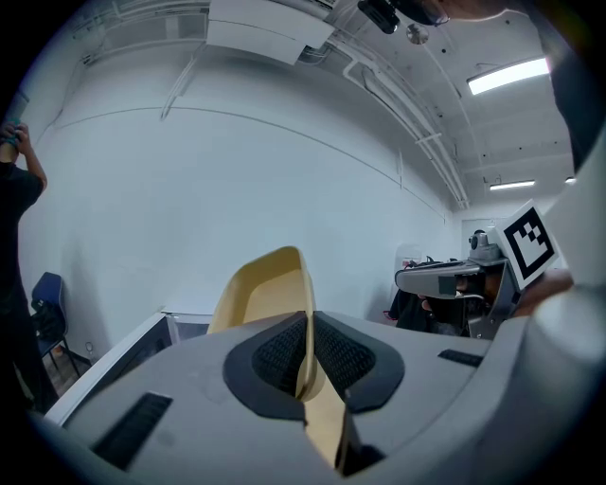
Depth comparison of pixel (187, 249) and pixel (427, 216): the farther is pixel (427, 216).
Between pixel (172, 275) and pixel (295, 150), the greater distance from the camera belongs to pixel (295, 150).
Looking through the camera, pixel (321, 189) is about 109.1cm away.
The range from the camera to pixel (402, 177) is 169.3cm.
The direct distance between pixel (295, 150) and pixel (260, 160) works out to 30.1cm.
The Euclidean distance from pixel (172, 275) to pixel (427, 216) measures 340.1cm.
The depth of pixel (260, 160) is 87.0cm.
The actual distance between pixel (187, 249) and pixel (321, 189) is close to 101.0cm.
